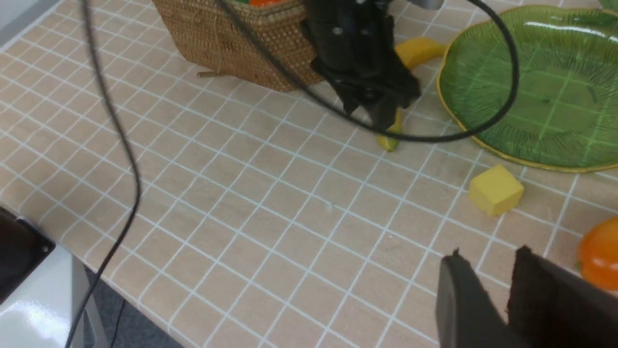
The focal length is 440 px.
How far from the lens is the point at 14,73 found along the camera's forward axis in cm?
83.3

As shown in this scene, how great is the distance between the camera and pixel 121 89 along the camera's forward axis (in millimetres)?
728

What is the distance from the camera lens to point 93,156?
25.53 inches

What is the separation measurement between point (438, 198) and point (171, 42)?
54.7 cm

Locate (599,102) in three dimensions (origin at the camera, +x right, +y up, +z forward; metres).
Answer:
(0.320, 0.090, 0.500)

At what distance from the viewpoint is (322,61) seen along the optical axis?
15.12 inches

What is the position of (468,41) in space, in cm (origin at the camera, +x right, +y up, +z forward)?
(18.9, 17.7, 55.6)

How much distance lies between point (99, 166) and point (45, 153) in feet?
0.38

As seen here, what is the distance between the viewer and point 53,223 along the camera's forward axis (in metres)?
0.59

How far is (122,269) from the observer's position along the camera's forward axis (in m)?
0.52

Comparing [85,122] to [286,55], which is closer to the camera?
[286,55]

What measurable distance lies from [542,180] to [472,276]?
420mm

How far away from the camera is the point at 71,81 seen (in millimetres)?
771

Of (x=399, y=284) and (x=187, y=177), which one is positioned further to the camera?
(x=187, y=177)

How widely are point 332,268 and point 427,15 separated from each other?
0.41 metres

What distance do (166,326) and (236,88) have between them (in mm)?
352

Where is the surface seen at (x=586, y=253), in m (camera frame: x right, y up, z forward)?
(0.228, -0.061, 0.374)

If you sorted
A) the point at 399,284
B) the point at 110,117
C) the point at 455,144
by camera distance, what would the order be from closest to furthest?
the point at 399,284, the point at 455,144, the point at 110,117

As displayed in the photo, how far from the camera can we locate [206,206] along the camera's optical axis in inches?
21.58

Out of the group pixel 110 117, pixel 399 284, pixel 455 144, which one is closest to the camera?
pixel 399 284

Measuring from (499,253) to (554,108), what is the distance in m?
0.20

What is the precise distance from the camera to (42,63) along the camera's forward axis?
0.83m

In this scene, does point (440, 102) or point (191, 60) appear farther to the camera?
point (191, 60)
